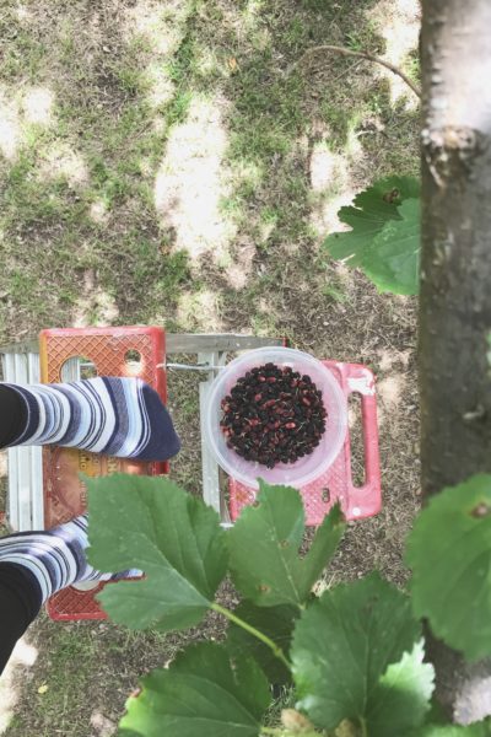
Find the real distance, not the image one, between the green leaf @ 359,656 and the pink plastic container @ 280,469. Round it.
Answer:
0.6 m
Find the real distance, not the image one, between the surface at 490,221 and the surface at 54,301. Round it.
Answer:
1.1 m
What depth would a depth sensor at the camera report for the pink plastic container @ 280,469? Round it.
Answer:
1.3 m
I need to know which of the green leaf @ 359,656 and the surface at 129,58 is farther from the camera.
Answer:
the surface at 129,58
